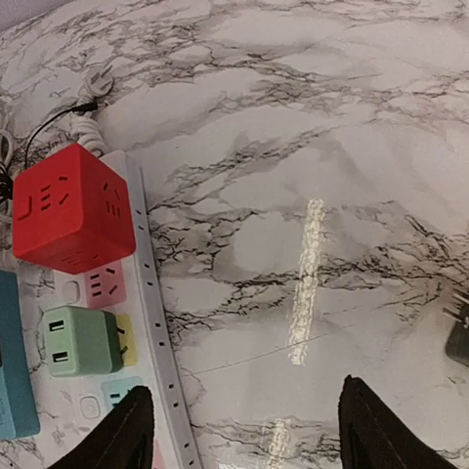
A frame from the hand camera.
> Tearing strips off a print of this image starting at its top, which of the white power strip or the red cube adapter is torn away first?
the red cube adapter
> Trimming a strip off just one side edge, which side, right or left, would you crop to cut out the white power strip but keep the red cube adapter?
right
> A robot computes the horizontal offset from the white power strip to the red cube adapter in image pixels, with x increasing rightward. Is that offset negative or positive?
negative
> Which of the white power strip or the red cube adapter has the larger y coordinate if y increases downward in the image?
the white power strip
